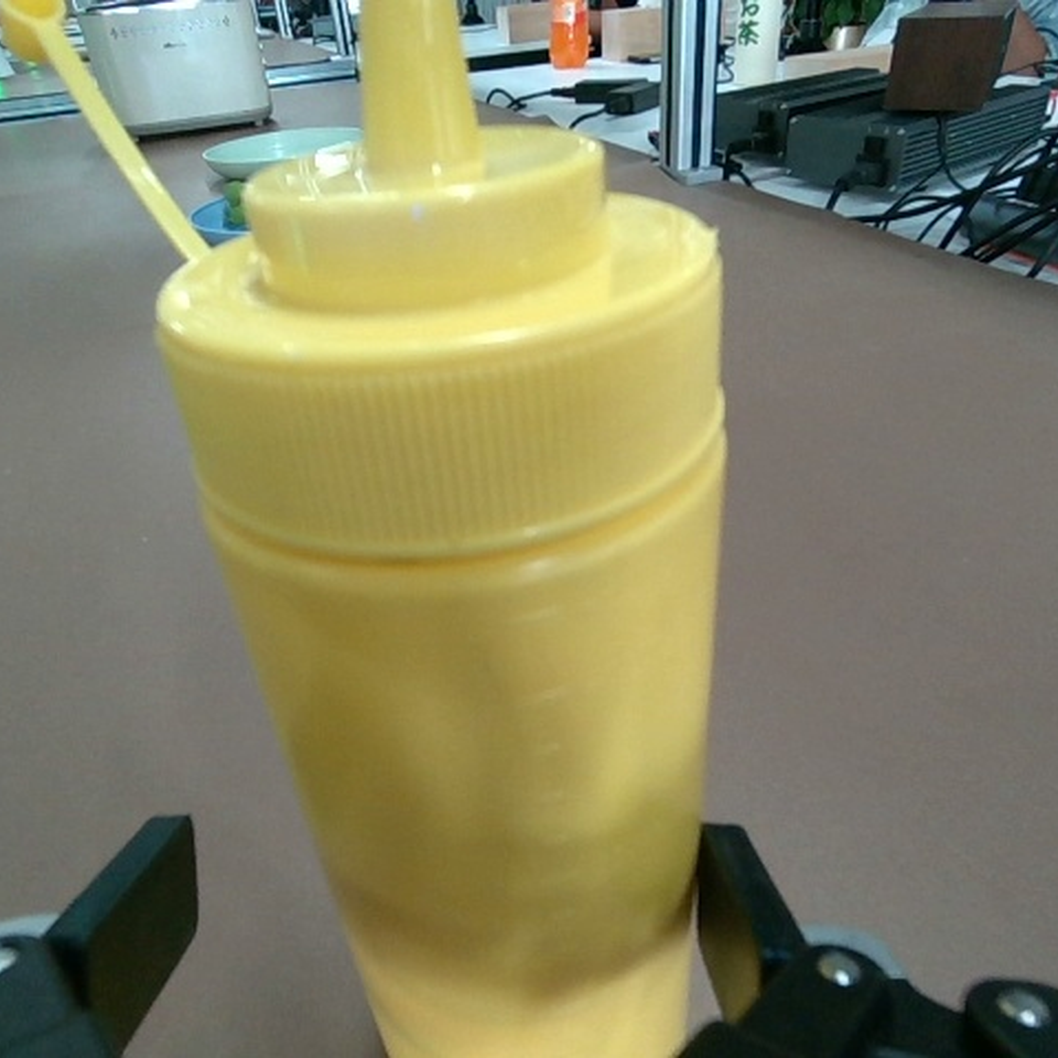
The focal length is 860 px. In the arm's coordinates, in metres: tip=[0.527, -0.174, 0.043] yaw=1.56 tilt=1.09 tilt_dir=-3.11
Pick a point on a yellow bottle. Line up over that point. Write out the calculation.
Yellow bottle: at (448, 373)
Spot straight below the gripper: (453, 843)
Offset right in the picture ≈ 0.015 m
Offset up in the picture ≈ -0.031 m (measured in the arm's xy plane; from this camera angle, the point appears above the landing spot)
Picture right, in the arm's axes = (cos(yaw), sin(yaw)) = (cos(1.56), sin(1.56)) = (0.011, 1.000)
Picture up, in the arm's axes = (-sin(yaw), cos(yaw)) = (-1.000, 0.011)
Move = offset right · picture right + offset up · picture up = 0.015 · (0.011, 1.000) + (-0.031) · (-1.000, 0.011) = (0.031, 0.015) m
Goal = tip + move = (0.527, -0.174) + (0.031, 0.015) = (0.558, -0.159) m
Distance to move = √(0.031² + 0.015²) = 0.034 m
Already lined up (within 0.02 m)? 0.034 ≥ 0.02, so no
